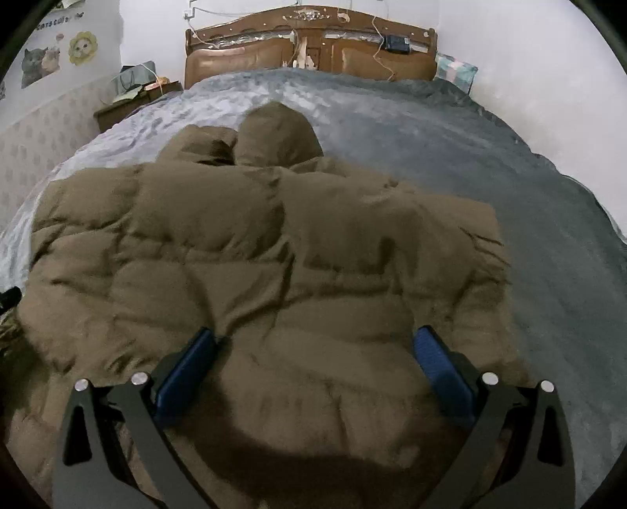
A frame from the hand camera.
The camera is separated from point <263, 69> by 1024 mm.
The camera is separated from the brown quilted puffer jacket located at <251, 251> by 133 mm.
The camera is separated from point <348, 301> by 124 mm.
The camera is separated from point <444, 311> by 125 mm.
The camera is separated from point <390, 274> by 132 mm.
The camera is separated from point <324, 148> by 321 mm.
